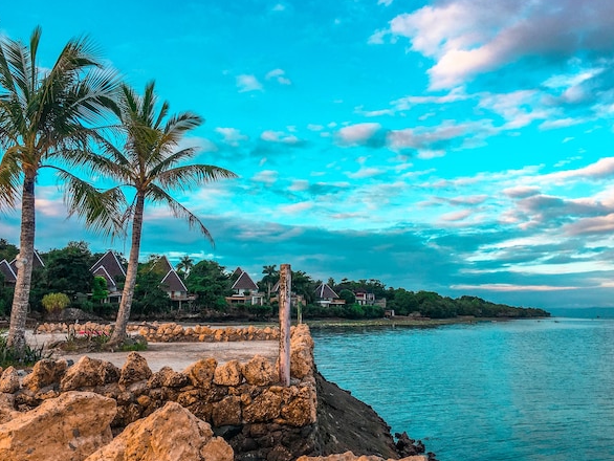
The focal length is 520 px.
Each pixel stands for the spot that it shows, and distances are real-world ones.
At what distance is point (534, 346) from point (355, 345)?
1835 cm

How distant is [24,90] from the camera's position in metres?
12.2

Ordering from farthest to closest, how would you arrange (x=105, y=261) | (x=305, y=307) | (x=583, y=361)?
(x=305, y=307) > (x=105, y=261) > (x=583, y=361)

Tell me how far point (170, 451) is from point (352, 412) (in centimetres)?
1030

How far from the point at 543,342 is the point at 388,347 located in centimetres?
2270

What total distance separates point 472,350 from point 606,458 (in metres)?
29.0

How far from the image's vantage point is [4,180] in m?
11.2

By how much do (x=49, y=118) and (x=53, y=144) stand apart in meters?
0.59

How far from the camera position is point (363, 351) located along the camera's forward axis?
122 ft

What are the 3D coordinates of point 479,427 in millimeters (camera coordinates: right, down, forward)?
(5382, 6168, 16110)

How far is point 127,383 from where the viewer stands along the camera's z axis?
26.6 feet

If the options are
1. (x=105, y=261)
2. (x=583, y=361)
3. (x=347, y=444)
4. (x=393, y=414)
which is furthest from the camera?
(x=105, y=261)

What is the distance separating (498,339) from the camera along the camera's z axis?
55478 mm

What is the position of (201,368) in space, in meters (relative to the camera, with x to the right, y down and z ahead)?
(-1.64, 2.15, 8.10)

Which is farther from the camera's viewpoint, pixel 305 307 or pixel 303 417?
pixel 305 307

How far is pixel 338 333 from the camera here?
183ft

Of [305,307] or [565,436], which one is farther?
[305,307]

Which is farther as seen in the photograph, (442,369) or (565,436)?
(442,369)

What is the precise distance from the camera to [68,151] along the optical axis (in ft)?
42.9

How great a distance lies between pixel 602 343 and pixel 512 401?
1626 inches

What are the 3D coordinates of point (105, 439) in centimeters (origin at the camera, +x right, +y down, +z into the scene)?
(-237, 246, 612)

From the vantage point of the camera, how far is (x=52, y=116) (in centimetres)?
1221

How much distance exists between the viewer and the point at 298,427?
7816mm
